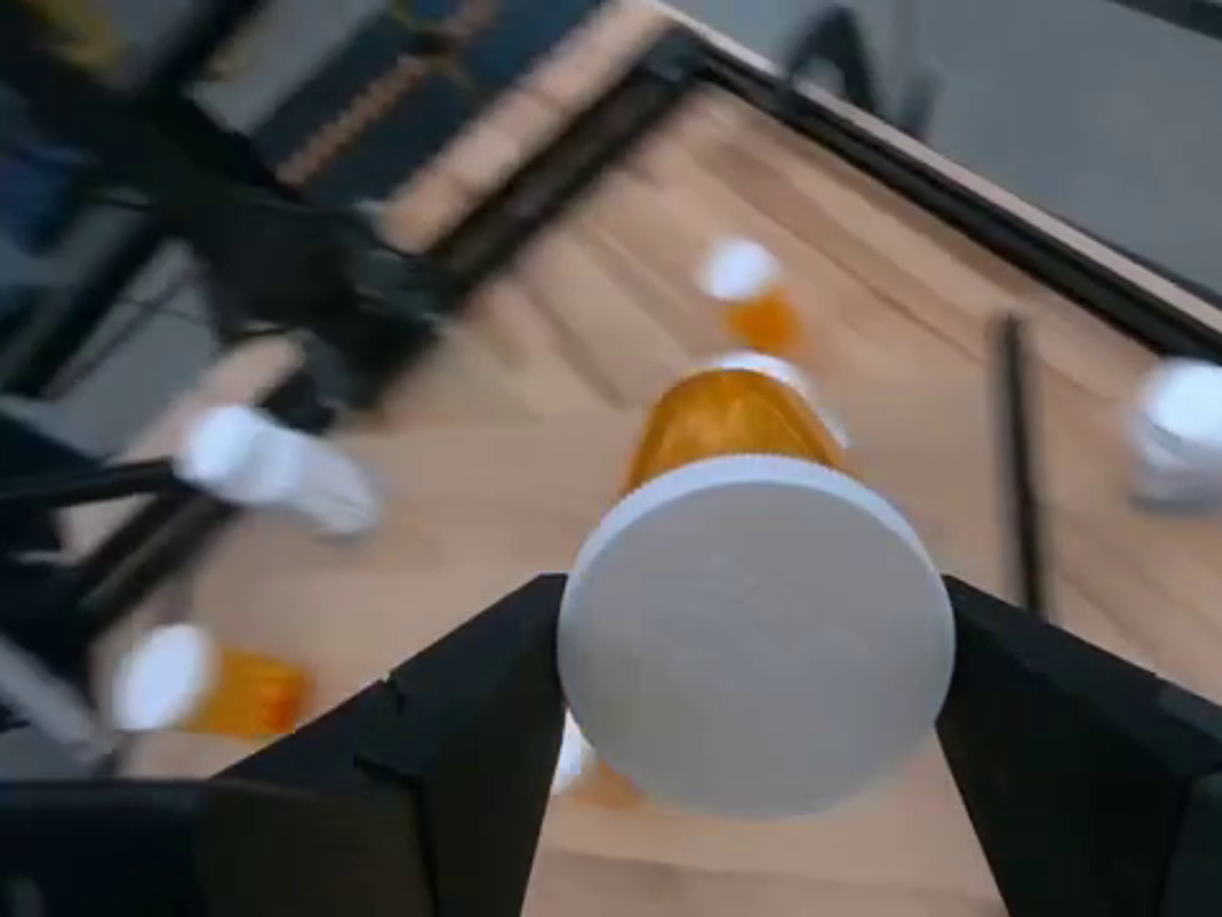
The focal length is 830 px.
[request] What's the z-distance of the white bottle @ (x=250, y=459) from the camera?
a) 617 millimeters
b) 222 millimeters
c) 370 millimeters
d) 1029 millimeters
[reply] c
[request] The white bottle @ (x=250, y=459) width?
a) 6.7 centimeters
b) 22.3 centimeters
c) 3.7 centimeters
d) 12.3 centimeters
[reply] c
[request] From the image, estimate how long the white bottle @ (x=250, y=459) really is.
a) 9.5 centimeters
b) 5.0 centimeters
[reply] a
